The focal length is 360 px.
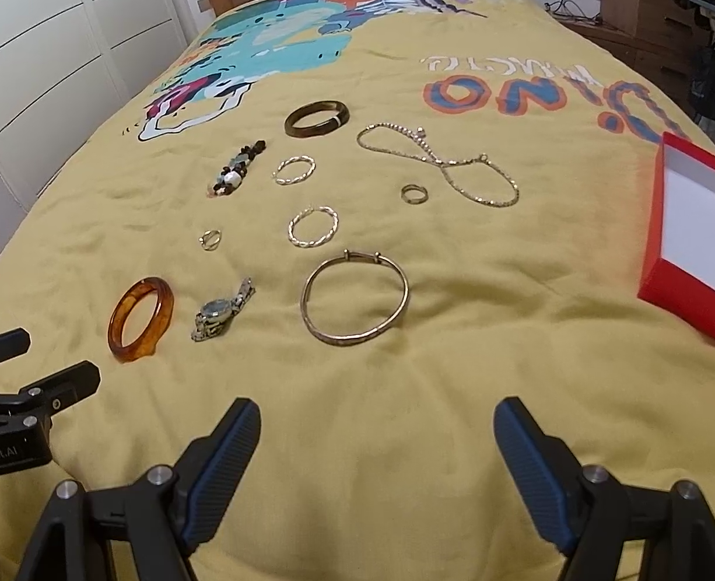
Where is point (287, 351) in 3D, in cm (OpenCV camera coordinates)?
(-4.1, 3.6, 20.6)

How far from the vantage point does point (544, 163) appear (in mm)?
273

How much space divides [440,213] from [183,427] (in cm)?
22.5

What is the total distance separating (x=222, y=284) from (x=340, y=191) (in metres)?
0.120

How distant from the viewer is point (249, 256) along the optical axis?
264 mm

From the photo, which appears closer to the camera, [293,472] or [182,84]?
[293,472]

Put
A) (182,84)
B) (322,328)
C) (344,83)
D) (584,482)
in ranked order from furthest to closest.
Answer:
(182,84) → (344,83) → (322,328) → (584,482)

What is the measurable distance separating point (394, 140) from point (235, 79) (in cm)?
47.0

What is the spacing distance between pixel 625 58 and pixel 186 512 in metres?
1.905

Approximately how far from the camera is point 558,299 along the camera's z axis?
194 millimetres

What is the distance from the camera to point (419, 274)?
223 millimetres

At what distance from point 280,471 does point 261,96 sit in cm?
50.9

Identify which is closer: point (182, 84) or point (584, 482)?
point (584, 482)

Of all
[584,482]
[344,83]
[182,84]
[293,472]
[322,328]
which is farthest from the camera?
[182,84]

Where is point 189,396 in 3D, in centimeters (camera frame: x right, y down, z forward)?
(-10.6, 6.5, 20.0)

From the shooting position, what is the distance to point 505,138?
0.303m

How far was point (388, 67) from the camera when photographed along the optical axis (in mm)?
469

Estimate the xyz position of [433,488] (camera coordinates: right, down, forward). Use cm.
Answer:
(3.4, 9.1, 14.4)

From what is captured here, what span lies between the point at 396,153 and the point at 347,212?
0.085 m

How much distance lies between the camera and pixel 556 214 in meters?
0.235

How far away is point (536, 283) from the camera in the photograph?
20.2cm

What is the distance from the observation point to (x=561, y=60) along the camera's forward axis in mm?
457

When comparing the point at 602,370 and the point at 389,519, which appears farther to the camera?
the point at 602,370
